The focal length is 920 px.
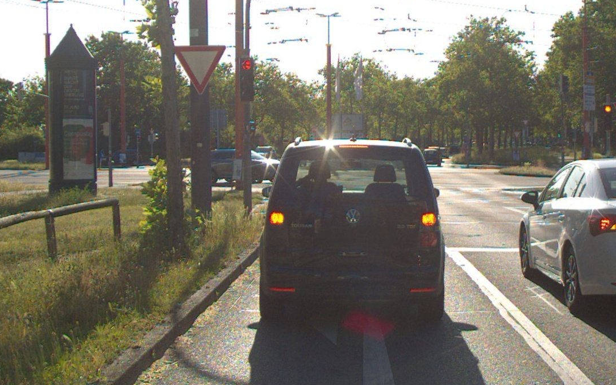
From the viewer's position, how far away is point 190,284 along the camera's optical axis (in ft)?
31.9

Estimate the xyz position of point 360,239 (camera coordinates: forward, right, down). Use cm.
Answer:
(801, 46, 39)

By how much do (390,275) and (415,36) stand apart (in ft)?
95.1

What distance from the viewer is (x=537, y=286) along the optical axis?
416 inches

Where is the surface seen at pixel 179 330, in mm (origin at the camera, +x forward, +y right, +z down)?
(7539, -1029, 1058)

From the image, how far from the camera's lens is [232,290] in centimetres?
1034

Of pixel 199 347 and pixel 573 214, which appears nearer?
pixel 199 347

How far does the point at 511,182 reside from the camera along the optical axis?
4294 centimetres

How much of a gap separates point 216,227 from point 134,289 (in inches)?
202

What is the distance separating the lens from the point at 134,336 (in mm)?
7012

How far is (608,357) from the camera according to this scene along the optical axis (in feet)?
22.7

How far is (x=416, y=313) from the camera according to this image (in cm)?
879

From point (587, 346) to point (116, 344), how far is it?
3.71 m

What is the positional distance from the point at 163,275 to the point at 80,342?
320 centimetres

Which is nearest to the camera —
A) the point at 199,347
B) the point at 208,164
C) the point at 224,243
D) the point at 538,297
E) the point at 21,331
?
the point at 21,331

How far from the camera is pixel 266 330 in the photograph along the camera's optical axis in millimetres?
8055

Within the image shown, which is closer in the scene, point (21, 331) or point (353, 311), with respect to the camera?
point (21, 331)

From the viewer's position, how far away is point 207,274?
1043 cm

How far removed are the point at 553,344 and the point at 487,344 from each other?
529 millimetres

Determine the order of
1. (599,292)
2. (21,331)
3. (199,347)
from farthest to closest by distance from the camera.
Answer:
(599,292) > (199,347) > (21,331)

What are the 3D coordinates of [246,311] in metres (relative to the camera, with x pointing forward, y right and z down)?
(8.87, -0.59, 1.09)

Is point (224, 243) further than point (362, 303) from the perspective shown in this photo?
Yes

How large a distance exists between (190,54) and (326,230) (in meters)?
7.34
